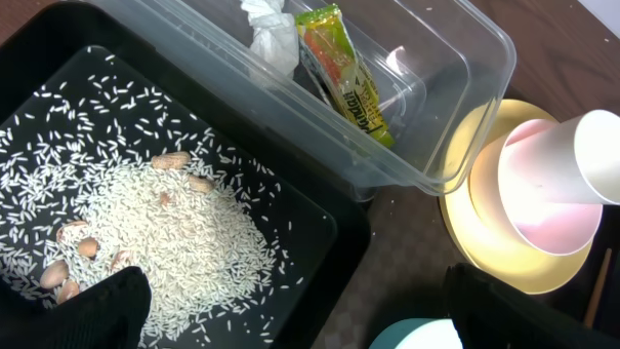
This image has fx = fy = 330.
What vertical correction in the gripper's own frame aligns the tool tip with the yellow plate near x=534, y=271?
Down 6.2 inches

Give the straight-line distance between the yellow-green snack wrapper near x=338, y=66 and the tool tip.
8.7 inches

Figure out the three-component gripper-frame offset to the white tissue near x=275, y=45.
Left 0.6 inches, up 1.7 inches, forward 7.8 inches

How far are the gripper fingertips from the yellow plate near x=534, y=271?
12.8 inches

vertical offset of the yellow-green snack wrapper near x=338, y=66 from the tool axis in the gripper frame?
Up 0.9 inches

